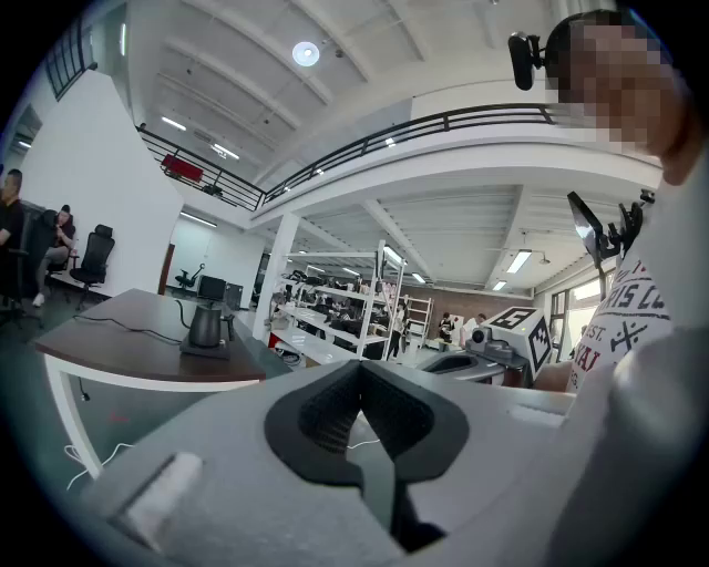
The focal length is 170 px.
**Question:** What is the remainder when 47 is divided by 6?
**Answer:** The remainder is 5.

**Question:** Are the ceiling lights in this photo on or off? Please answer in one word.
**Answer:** On

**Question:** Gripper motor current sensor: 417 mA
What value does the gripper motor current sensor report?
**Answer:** The gripper motor current sensor reports 417 mA.

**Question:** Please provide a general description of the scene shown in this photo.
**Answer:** The photo shows a spacious indoor workspace with a high white ceiling, an upper level with a dark railing, and white shelving filled with items. A dark-topped table with a kettle stands on the left, and several people are present, including one close to the camera on the right whose face is pixelated. The dark jaws of a gripper are visible at the bottom of the wide-angle view.

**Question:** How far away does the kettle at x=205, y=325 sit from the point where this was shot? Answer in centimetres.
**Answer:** Approximately 46 cm

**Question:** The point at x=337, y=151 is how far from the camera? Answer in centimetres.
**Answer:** Approximately 276 cm

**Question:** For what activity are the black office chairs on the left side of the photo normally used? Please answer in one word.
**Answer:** Sitting

